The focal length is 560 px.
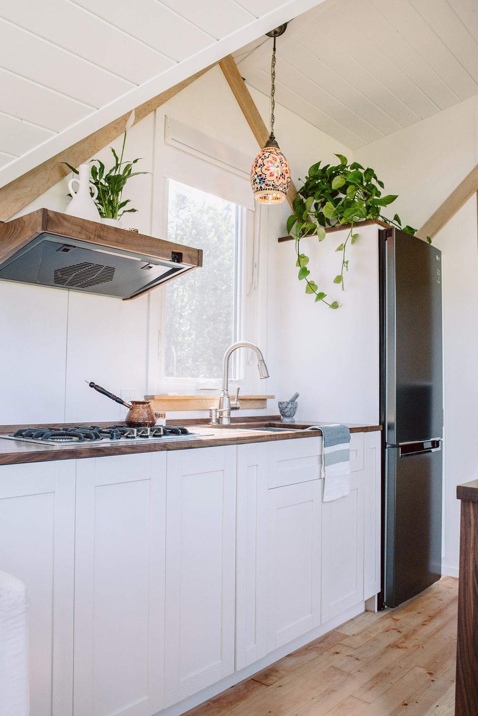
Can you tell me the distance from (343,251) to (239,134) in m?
0.88

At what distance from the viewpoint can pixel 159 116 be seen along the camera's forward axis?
104 inches

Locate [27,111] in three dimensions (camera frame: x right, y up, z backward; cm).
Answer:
(-64, 74, -170)

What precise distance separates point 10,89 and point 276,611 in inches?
78.6

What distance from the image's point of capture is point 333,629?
258cm

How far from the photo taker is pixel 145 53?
5.55 feet

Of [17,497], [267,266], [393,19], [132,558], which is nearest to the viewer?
[17,497]

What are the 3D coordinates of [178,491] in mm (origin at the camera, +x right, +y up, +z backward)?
(-190, -422, -1773)

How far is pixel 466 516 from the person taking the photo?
4.37 feet

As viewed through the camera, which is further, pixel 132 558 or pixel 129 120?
pixel 129 120

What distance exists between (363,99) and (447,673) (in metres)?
3.09

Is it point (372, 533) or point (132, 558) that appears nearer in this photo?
point (132, 558)

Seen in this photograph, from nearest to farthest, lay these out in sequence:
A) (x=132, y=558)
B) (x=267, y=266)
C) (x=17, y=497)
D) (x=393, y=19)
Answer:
(x=17, y=497) < (x=132, y=558) < (x=393, y=19) < (x=267, y=266)

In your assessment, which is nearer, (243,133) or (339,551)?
(339,551)

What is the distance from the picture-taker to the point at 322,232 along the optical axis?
3.06 m

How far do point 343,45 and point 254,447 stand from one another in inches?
87.7

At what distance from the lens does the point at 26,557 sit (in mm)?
1381

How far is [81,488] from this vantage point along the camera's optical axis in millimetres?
1507

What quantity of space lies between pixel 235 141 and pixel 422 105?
1330mm

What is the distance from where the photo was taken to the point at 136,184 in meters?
2.53

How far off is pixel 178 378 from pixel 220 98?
1.53 metres

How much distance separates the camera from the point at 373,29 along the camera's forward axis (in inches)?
111

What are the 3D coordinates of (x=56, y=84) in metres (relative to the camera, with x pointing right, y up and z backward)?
(-0.54, 0.81, -1.66)
